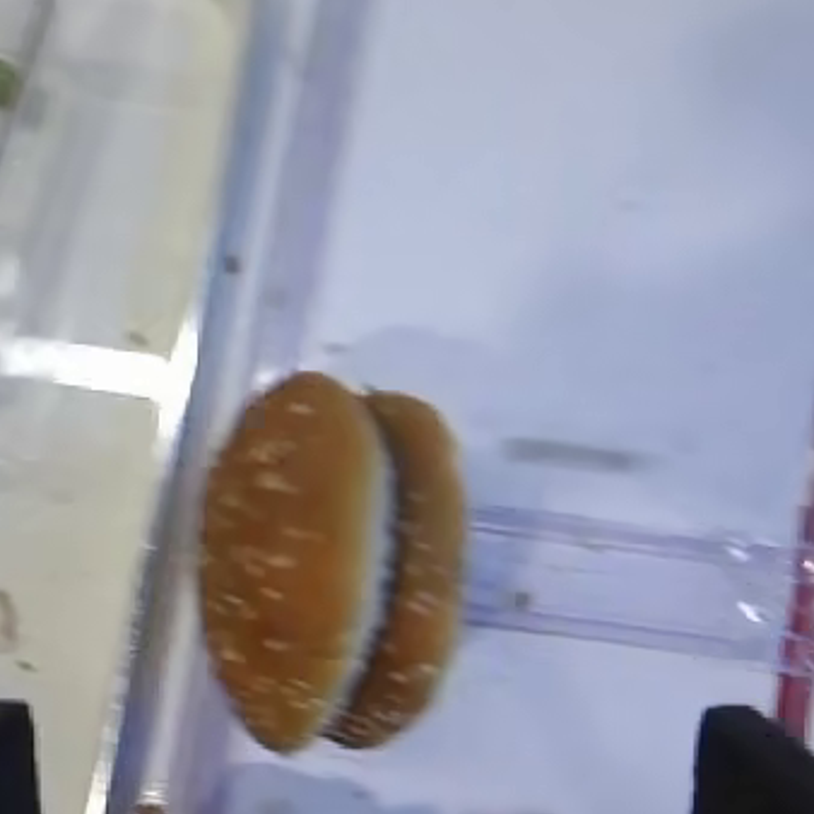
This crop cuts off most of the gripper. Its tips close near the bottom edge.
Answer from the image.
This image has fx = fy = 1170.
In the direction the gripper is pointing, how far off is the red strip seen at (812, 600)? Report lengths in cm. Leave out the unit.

20.9

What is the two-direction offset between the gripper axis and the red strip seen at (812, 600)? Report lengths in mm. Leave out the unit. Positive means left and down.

-132, 89

